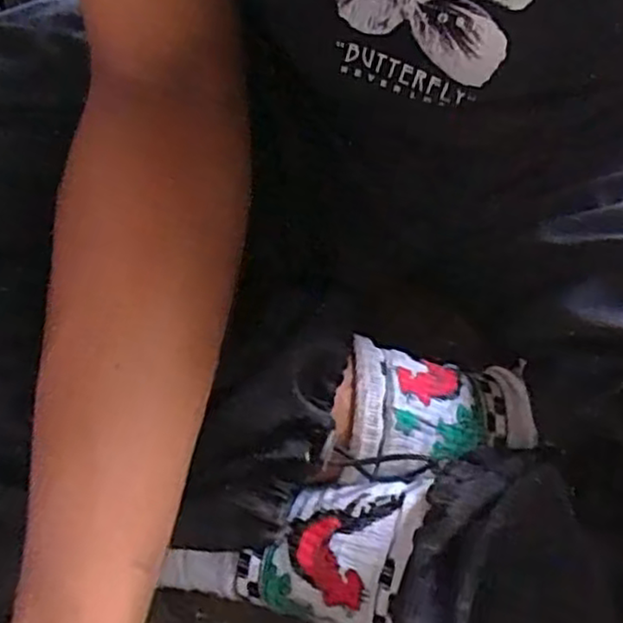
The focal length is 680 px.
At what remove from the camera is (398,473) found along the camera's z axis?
0.400 meters

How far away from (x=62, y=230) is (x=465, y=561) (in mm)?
235

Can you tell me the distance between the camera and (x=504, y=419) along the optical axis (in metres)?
0.422

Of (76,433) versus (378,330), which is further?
(378,330)

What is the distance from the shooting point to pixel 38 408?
11.03 inches

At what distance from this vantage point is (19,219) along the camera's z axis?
1.252 ft

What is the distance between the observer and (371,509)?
15.00 inches

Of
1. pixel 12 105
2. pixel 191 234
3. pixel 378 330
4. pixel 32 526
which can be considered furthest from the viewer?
pixel 378 330

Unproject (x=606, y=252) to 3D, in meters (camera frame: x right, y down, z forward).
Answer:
(0.157, -0.034, 0.369)

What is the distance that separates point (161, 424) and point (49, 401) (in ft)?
0.150

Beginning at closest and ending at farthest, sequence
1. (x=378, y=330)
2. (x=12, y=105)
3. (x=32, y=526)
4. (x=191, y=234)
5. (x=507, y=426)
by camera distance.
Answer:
(x=32, y=526) < (x=191, y=234) < (x=12, y=105) < (x=507, y=426) < (x=378, y=330)

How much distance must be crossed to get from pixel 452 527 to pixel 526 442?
99mm

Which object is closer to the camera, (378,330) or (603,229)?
(603,229)

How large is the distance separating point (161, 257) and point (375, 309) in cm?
26.4

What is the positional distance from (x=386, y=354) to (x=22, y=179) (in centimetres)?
23.7

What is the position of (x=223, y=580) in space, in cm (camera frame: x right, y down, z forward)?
(-4.7, 13.8, 39.0)

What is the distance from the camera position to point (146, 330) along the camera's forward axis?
0.926ft

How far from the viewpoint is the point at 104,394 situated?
270 millimetres

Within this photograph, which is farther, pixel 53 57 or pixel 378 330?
pixel 378 330

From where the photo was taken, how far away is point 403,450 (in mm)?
402

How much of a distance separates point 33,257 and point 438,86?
25.0 centimetres

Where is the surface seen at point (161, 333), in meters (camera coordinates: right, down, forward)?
(-0.063, 0.008, 0.286)

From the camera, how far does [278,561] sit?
1.266 ft
